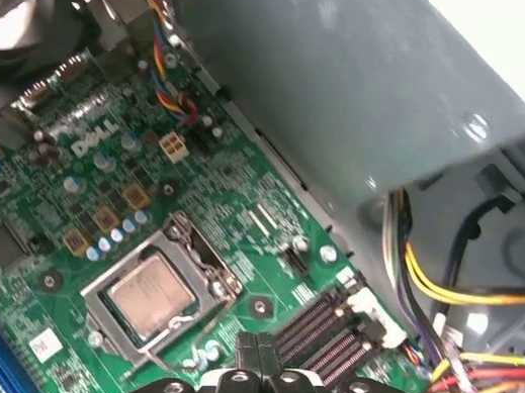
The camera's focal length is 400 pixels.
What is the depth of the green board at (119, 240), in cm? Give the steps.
Real span: about 15.7 cm
Opposite edges: (1, 331), (250, 140)
Apparent span = sqrt((250 - 1)^2 + (331 - 140)^2) = 314 px
Depth = focal length * real span / apparent span = 400 * 15.7 / 314 = 20.0 cm
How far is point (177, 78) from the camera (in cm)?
21.5
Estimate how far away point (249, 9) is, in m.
0.130
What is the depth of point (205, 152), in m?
0.208
